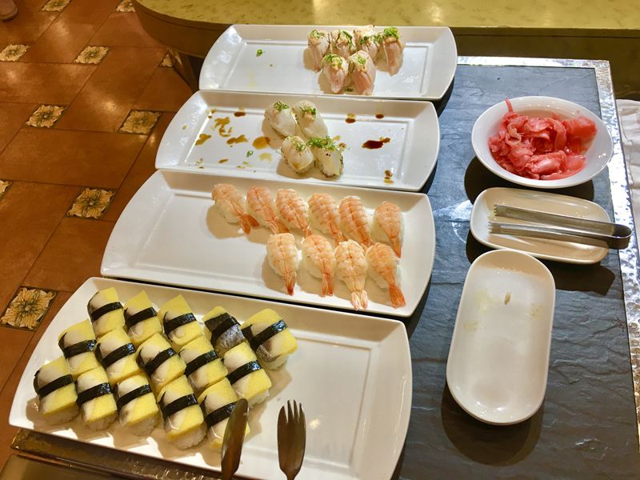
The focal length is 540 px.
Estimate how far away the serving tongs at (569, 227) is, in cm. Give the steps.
Edges: (494, 216), (631, 235)
Real size ≈ 16.2 cm
Size in the image = √((631 - 494)² + (235 - 216)²) = 138 px
Distance from the camera = focal length × real size / size in the image = 540 × 16.2 / 138 = 63.4 cm
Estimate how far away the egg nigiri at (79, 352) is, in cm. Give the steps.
Edges: (71, 326), (89, 370)
Real size ≈ 5.2 cm
Size in the image = √((89 - 71)² + (370 - 326)²) = 48 px
Distance from the camera = focal length × real size / size in the image = 540 × 5.2 / 48 = 58.5 cm
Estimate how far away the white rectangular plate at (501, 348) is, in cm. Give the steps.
Edges: (517, 251), (488, 423)
Real size ≈ 18.0 cm
Size in the image = √((517 - 488)² + (423 - 251)²) = 174 px
Distance from the camera = focal length × real size / size in the image = 540 × 18.0 / 174 = 55.9 cm
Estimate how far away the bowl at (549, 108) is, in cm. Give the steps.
Edges: (471, 142), (612, 142)
Real size ≈ 19.0 cm
Size in the image = 612 - 471 = 141 px
Distance from the camera = focal length × real size / size in the image = 540 × 19.0 / 141 = 72.8 cm
